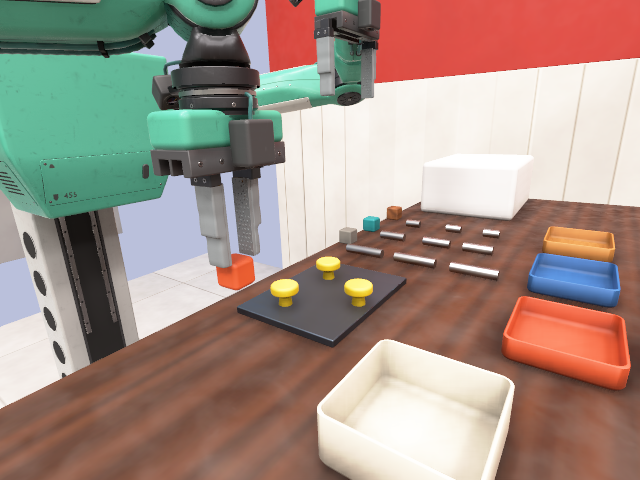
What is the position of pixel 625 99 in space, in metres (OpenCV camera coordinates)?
(0.955, -0.439, 1.166)

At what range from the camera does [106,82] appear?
70.3 centimetres

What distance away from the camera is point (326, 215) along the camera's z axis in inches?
77.02

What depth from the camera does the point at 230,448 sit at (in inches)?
11.08

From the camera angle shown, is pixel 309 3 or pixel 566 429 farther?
pixel 309 3

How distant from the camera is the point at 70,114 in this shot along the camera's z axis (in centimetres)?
66.2

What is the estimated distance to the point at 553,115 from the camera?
4.209ft

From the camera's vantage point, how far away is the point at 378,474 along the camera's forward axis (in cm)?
23.3

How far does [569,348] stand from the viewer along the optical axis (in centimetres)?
38.2

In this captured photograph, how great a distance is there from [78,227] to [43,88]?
36.8 centimetres

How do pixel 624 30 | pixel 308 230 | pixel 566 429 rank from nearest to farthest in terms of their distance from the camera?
1. pixel 566 429
2. pixel 624 30
3. pixel 308 230

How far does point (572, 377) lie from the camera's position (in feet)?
1.118

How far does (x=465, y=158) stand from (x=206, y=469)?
0.953m

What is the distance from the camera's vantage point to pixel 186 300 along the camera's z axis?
8.117 ft

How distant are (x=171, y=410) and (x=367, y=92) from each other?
1.756 feet

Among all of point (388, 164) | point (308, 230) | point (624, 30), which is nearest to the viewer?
point (624, 30)

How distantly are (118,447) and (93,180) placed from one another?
0.583 metres

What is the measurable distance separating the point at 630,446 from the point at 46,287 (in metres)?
1.063

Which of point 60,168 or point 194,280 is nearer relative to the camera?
point 60,168

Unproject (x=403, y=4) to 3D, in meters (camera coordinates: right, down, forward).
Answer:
(0.329, -0.927, 1.468)

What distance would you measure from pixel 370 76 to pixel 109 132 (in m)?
0.505

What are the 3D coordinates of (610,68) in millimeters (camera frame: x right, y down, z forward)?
(909, -537, 1167)

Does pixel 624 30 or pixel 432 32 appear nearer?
pixel 624 30
